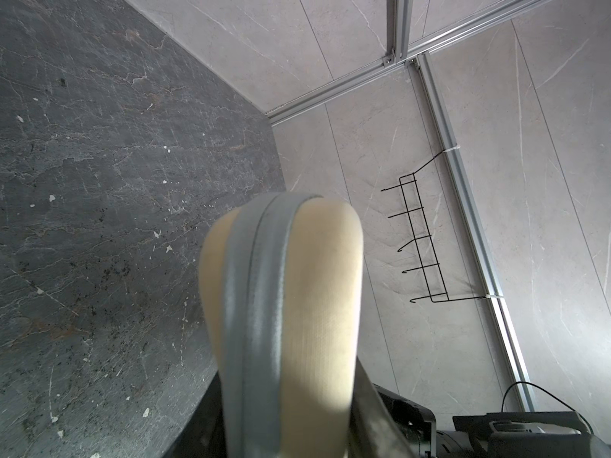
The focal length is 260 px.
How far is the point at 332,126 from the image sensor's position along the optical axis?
2.706ft

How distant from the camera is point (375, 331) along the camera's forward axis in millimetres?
799

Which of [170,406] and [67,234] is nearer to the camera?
[67,234]

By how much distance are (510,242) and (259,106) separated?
2.533 ft

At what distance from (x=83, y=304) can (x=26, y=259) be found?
5.7 cm

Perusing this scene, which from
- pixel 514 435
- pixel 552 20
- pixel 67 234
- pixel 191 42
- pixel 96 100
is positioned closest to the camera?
pixel 514 435

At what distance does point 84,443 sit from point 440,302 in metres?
0.77

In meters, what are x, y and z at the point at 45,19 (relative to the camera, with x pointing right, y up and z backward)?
(-0.273, 0.206, -0.244)

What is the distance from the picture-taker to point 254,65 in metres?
0.61

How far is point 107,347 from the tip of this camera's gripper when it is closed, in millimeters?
243

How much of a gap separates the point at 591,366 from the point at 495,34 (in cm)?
79.4

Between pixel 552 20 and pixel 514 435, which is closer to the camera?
pixel 514 435

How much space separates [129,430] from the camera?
0.799ft

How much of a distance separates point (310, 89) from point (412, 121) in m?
0.32

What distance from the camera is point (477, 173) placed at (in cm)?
70.8

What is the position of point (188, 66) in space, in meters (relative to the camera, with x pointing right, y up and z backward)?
(-0.224, 0.289, -0.464)

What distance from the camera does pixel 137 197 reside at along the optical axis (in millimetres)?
305

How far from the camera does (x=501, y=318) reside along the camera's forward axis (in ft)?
2.25

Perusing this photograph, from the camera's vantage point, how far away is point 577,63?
639 mm

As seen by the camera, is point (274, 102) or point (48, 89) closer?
point (48, 89)

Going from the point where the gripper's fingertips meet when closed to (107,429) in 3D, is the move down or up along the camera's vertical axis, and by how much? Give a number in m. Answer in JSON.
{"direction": "down", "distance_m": 0.123}

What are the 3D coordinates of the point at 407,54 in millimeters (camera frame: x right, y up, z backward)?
(281, 457, -716)

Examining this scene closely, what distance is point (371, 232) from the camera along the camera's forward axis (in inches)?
31.39

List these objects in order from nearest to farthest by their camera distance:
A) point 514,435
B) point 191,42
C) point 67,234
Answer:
point 514,435, point 67,234, point 191,42

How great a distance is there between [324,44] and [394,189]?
40.9 cm

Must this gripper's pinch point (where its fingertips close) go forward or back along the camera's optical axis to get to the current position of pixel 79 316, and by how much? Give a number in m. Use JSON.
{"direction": "forward", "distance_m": 0.126}

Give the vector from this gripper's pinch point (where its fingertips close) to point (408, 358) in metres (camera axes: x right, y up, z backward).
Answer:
(0.299, -0.301, -0.676)
